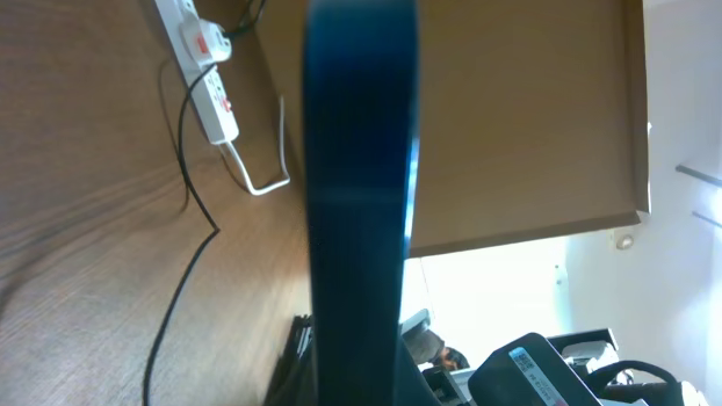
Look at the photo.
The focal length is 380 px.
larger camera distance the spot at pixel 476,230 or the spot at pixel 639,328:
spot at pixel 639,328
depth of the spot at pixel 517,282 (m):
2.7
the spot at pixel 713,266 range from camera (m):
2.5
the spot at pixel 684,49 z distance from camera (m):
2.1
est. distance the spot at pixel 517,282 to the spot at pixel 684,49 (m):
1.7
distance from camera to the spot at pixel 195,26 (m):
0.5
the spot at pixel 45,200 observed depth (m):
0.3
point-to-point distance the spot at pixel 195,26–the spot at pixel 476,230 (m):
0.7
